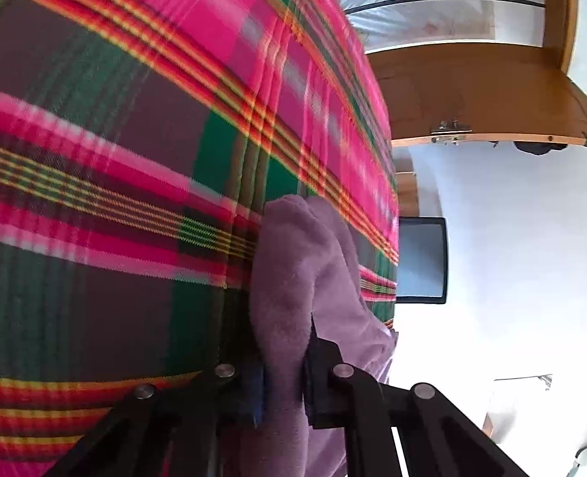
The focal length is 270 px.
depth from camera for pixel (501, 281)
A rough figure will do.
103 cm
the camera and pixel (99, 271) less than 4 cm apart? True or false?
false
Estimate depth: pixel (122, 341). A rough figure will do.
7 cm
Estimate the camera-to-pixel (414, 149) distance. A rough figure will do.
140 cm
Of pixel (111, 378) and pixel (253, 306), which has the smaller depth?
pixel (111, 378)
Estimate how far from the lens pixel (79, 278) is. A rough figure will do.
6 cm
